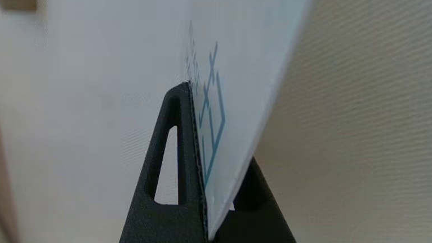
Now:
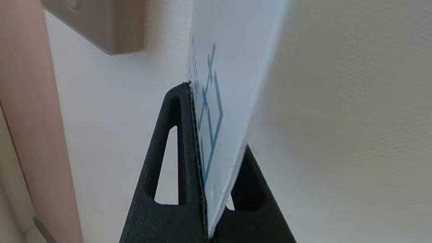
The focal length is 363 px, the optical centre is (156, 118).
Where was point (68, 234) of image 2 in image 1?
[11, 210]
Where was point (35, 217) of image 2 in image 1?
out of view
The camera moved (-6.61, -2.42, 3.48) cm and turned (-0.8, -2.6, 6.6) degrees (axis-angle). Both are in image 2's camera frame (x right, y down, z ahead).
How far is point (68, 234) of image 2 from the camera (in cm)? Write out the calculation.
In image 1: (11, 210)
Lens distortion: small
With the camera's turn undone = (11, 210) rotated by (0.8, 2.6, -6.6) degrees = (41, 218)
Shift in x = 41 - 68 = -27 px
Pixels from centre = 41 - 156 = -115 px
Depth = (focal length * move right - pixels from centre * move ahead) / shift = (363 * (-6.61) - (-115) * 3.48) / (-27) = (-2399.43 - (-400.2)) / (-27) = -1999.23 / (-27) = 74.0 cm
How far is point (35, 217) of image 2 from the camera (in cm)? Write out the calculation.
In image 1: out of view, so can't triangulate
Depth ≈ 97.6 cm
